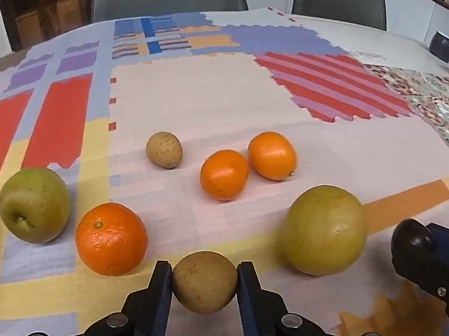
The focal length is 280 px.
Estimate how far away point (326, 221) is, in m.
0.125
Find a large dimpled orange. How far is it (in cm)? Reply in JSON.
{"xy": [110, 238], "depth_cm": 13.0}
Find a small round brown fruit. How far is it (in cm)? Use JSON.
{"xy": [205, 281], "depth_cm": 10.0}
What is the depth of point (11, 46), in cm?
84.0
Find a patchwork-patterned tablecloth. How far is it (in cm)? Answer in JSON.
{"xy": [207, 111], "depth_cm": 25.0}
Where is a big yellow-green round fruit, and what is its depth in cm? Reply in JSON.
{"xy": [323, 229], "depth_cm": 12.5}
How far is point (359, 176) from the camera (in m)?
0.202
